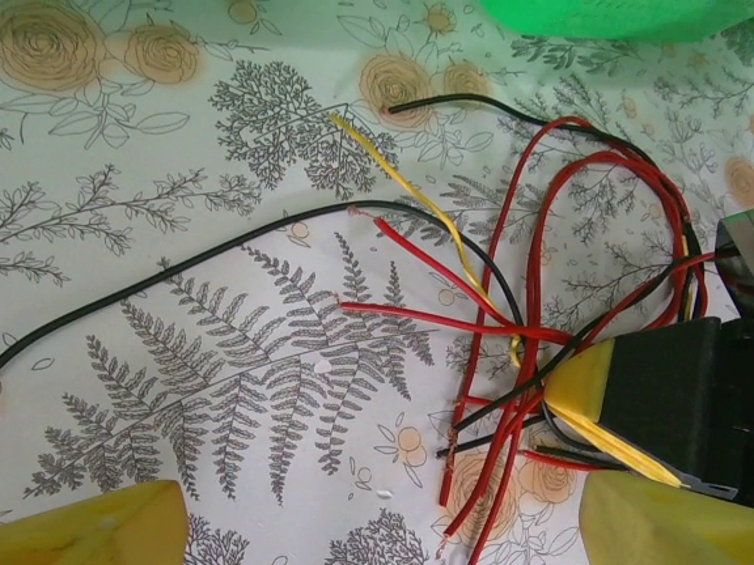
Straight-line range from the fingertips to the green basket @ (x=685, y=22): 341 mm.
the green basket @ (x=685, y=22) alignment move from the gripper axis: 180 mm right / 97 mm up.
